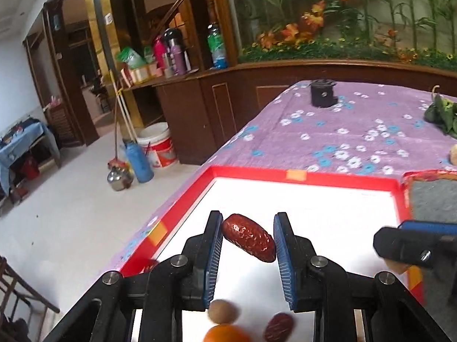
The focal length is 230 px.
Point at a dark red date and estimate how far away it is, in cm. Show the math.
Location: (248, 237)
Edge pixels: (243, 250), (259, 224)
Size in the image = √((259 - 243)² + (250 - 224)²) = 31 px
Real size ≈ 1.5 cm
Depth = focal length · real size / size in the image = 230 · 1.5 / 31 = 11.1 cm
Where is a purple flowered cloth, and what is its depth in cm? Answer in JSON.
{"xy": [343, 131], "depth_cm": 41.0}
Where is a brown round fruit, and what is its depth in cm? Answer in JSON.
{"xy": [222, 311], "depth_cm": 14.7}
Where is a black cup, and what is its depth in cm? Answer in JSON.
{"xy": [322, 93], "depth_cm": 50.6}
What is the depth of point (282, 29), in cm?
121.1
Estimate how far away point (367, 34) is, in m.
1.049
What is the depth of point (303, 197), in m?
0.273
